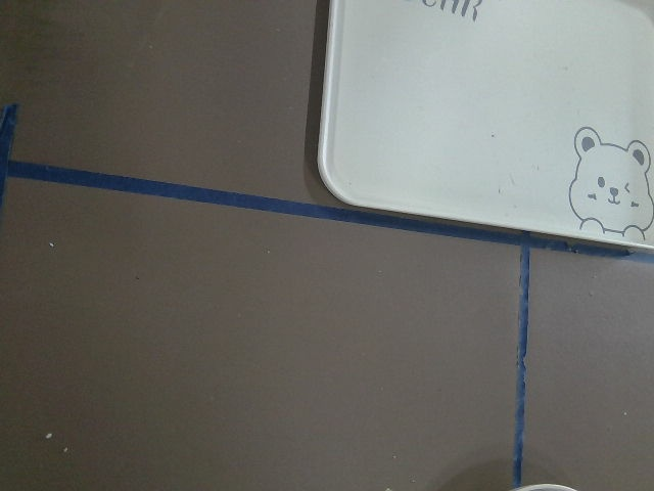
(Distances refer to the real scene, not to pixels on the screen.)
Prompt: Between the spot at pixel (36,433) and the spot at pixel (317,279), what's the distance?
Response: 20.0cm.

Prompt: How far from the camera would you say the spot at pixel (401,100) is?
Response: 38.4cm.

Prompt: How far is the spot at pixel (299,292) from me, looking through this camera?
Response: 34.5cm.

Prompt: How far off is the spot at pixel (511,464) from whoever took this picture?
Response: 40.1cm.

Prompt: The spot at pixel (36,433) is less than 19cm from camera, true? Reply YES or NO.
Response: NO.

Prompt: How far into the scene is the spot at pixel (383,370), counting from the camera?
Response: 36.5cm.

